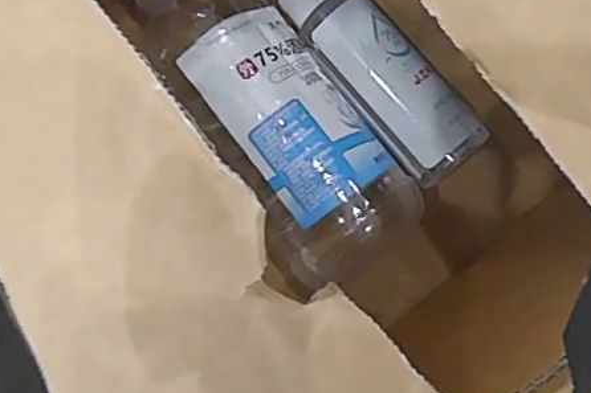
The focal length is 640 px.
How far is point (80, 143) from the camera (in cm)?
17.0
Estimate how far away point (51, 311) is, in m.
0.178
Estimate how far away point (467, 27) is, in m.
0.194
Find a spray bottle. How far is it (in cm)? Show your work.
Pixel: (387, 81)
Opposite edges: (335, 75), (395, 25)
Size in the image = √((395 - 335)² + (75 - 25)²) = 78 px
Physical size ≈ 3.6 cm
Distance from the camera = focal length × physical size / size in the image = 640 × 3.6 / 78 = 29.5 cm
